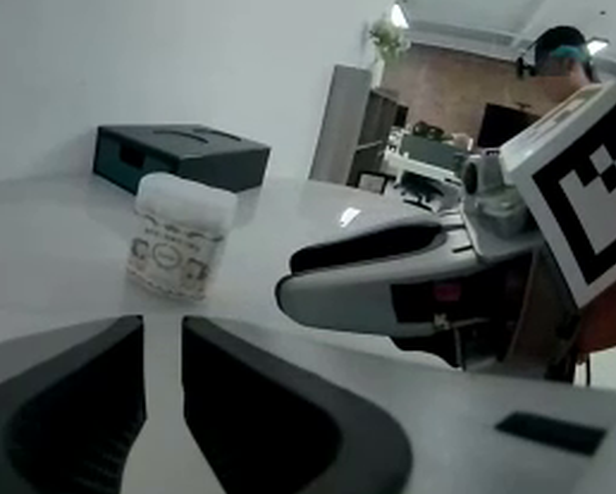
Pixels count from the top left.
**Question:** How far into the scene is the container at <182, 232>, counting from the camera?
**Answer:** 0.237 meters

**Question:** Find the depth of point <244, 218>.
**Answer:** 0.459 meters

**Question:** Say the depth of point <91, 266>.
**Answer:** 0.261 meters

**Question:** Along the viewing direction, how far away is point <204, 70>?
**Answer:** 0.564 meters

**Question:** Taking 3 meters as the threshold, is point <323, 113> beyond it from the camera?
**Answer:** no

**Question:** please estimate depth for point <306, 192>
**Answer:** 0.660 meters

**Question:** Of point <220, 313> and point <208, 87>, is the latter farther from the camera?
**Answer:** yes

